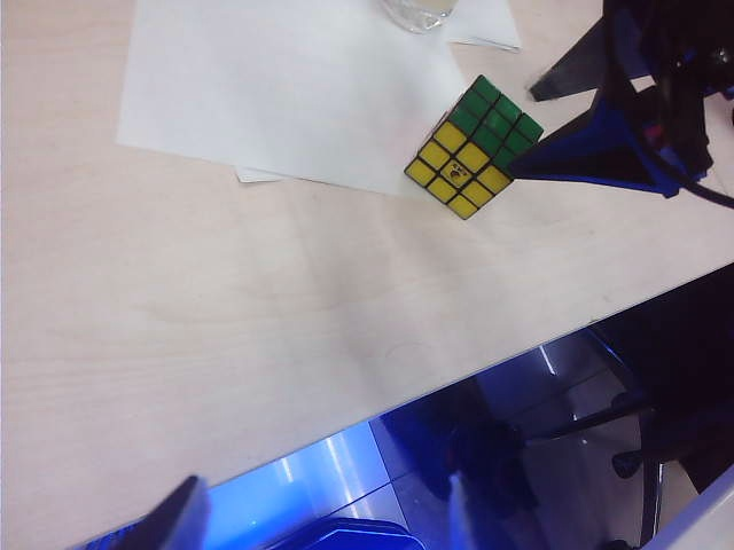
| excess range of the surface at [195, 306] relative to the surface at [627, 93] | 56 millimeters. |
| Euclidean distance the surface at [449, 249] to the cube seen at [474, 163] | 61 millimeters. |
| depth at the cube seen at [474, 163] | 329 millimeters. |
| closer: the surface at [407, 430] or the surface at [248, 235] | The surface at [248, 235]. |
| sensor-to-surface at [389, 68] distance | 396 millimeters. |
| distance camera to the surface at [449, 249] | 357 millimeters. |
